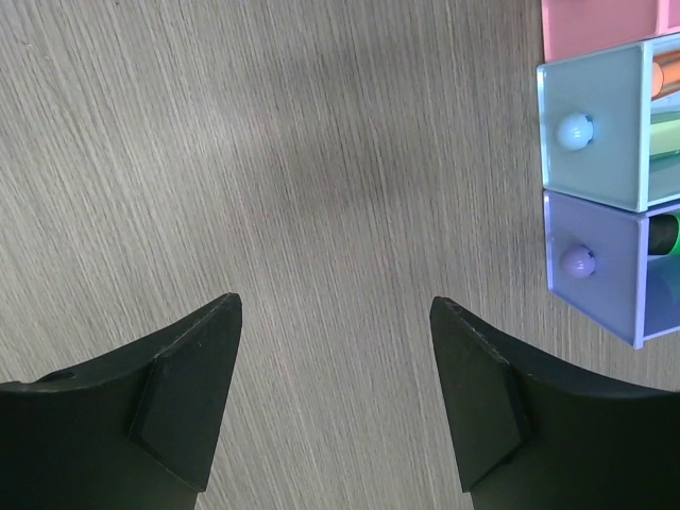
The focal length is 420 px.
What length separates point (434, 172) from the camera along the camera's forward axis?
25.0 centimetres

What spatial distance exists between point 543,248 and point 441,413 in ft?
0.457

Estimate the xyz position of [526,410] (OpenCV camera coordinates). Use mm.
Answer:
(32, 27, 72)

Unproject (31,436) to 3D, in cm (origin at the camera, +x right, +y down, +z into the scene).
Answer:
(-4.0, 2.3, 5.3)

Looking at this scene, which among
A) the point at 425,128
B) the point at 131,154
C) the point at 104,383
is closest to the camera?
the point at 104,383

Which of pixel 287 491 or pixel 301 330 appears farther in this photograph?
pixel 287 491

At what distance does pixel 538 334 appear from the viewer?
0.298m

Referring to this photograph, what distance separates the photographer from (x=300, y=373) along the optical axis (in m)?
0.277

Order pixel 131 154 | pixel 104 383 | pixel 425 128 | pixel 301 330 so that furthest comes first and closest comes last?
pixel 301 330 > pixel 425 128 > pixel 131 154 > pixel 104 383

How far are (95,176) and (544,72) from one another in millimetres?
257

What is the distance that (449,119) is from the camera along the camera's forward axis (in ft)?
0.794

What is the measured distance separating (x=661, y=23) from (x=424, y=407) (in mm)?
254

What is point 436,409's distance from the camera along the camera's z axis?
0.303m

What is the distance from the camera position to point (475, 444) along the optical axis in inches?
3.93

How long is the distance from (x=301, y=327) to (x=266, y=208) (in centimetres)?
8.0

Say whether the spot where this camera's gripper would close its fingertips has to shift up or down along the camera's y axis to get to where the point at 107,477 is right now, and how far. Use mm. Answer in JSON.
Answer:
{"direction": "down", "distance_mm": 20}

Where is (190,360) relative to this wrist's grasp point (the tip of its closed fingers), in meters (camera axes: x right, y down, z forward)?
(-0.034, 0.008, -0.049)

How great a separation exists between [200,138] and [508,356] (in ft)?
0.640

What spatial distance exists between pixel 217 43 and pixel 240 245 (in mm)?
109

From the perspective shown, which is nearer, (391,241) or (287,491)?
(391,241)

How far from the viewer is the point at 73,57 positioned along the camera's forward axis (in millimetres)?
204

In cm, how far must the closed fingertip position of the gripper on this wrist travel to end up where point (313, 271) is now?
10.8

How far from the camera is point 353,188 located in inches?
9.65

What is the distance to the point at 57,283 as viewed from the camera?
0.234 meters

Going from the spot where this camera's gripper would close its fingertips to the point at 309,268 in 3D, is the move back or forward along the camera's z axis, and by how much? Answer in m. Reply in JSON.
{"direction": "forward", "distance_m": 0.106}

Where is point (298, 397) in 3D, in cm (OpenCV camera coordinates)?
(-3.0, 9.7, 28.2)

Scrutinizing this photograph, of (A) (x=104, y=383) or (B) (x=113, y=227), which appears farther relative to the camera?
(B) (x=113, y=227)
